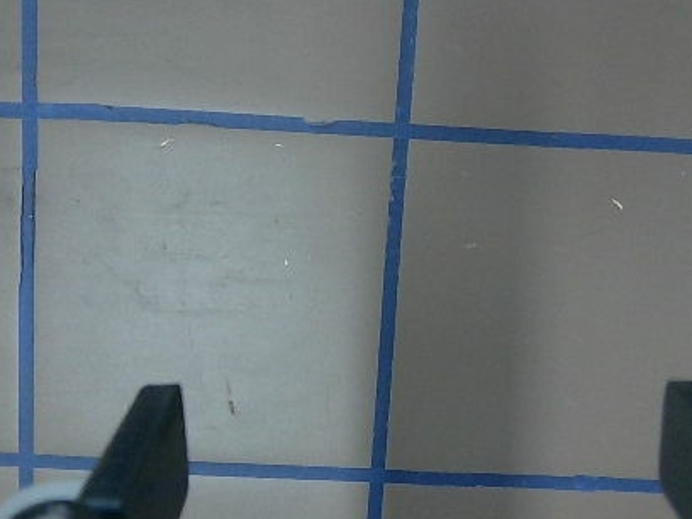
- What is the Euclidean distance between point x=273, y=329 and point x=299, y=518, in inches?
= 5.3
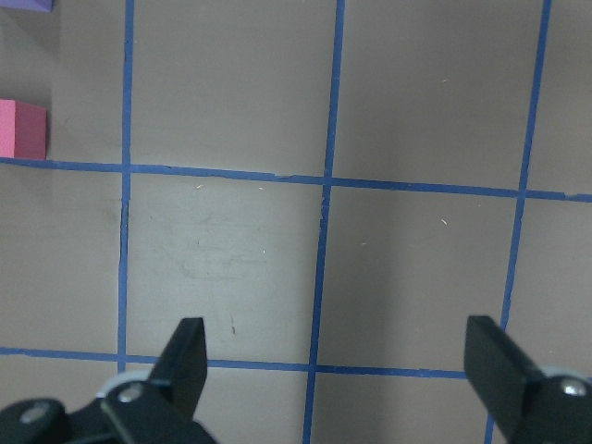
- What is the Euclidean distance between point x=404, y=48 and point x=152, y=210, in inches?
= 14.0
